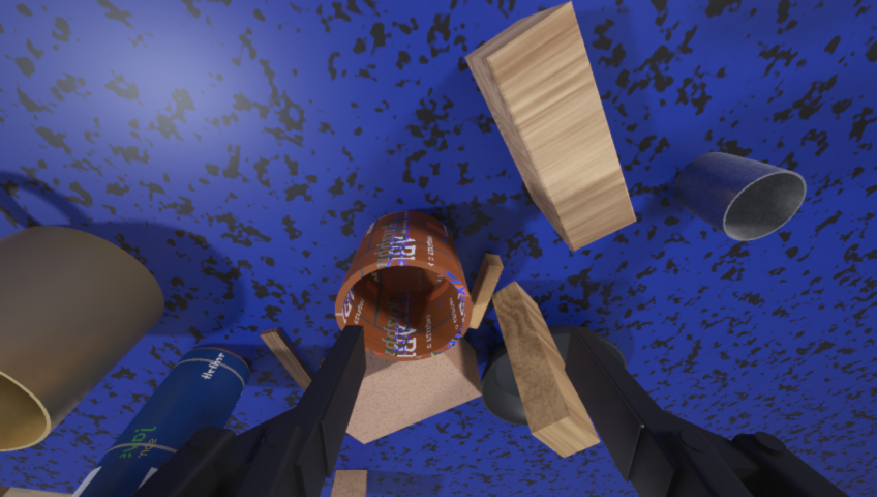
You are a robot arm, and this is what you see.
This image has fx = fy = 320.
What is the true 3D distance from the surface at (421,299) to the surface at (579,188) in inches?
5.0
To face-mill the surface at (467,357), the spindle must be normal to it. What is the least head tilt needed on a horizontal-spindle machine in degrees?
0
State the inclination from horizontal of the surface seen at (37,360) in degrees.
90
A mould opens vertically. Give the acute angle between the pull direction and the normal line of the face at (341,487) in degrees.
90
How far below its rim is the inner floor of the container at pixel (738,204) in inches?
1.5
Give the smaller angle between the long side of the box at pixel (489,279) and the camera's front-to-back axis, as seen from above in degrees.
18
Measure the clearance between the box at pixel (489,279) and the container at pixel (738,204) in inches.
4.5
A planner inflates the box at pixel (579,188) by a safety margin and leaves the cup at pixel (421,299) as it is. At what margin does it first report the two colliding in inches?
2.1
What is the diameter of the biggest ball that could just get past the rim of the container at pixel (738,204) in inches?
1.5
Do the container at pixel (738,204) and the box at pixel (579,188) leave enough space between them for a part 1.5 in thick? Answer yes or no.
Yes
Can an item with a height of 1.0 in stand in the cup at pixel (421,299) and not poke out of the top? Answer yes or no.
Yes
